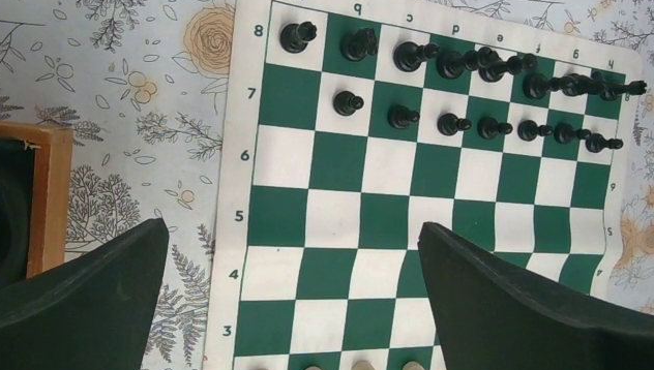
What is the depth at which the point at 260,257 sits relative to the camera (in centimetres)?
27.7

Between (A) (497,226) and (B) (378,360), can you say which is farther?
(A) (497,226)

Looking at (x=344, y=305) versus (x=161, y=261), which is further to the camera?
(x=344, y=305)

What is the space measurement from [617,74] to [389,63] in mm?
206

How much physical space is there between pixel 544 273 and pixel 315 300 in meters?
0.192

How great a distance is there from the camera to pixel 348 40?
273 millimetres

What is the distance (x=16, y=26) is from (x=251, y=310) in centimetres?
20.7

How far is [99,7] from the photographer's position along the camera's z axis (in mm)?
229

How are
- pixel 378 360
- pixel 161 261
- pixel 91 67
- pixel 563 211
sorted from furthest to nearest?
1. pixel 563 211
2. pixel 378 360
3. pixel 91 67
4. pixel 161 261

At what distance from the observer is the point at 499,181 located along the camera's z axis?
0.337m

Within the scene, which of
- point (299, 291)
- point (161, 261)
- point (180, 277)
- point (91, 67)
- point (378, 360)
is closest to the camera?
point (161, 261)

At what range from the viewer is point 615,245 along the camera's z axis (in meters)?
0.380

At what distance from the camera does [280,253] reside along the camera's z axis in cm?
28.2

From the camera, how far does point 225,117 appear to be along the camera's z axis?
26.0cm

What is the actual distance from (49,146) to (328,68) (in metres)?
0.163

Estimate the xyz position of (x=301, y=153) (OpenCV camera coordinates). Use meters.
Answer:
(-0.016, -0.020, 0.279)

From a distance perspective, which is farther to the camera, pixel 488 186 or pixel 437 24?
pixel 488 186

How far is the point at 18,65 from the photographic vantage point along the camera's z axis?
0.719 ft

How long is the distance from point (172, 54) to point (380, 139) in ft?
0.460

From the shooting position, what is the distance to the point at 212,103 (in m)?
0.257

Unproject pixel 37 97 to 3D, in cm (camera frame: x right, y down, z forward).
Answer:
(-15.3, -4.6, 22.4)

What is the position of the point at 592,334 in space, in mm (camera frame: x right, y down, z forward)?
(37, 21, 65)

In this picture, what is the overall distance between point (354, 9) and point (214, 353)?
0.766 feet
